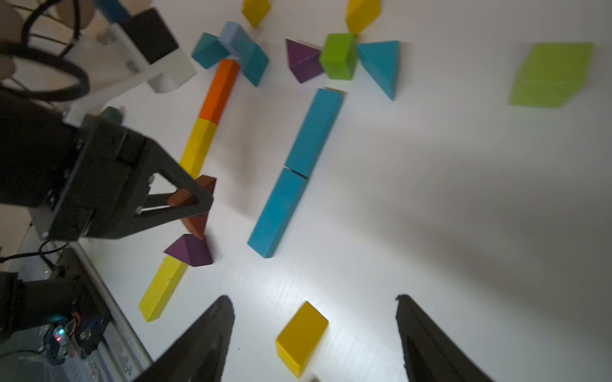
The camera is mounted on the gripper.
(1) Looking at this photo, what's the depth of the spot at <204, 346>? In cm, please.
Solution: Around 7.5 centimetres.
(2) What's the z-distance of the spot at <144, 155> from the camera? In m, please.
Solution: Around 0.154 metres.
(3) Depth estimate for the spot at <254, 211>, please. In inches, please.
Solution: Around 10.1 inches.
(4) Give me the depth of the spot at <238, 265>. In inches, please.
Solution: Around 9.8 inches.
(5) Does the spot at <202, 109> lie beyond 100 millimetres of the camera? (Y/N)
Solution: Y.
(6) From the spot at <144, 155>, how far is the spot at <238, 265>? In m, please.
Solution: Around 0.147 metres.
